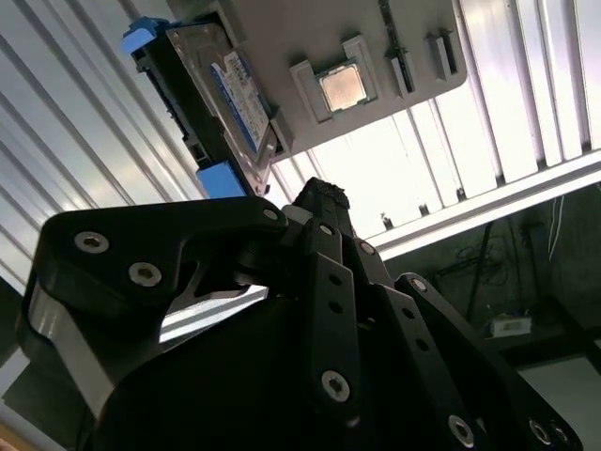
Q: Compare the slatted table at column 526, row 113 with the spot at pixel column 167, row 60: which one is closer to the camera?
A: The spot at pixel column 167, row 60.
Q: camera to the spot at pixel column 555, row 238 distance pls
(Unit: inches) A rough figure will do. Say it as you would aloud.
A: Fifty-three inches.
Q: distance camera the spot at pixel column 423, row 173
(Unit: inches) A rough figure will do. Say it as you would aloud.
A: Fifteen inches.
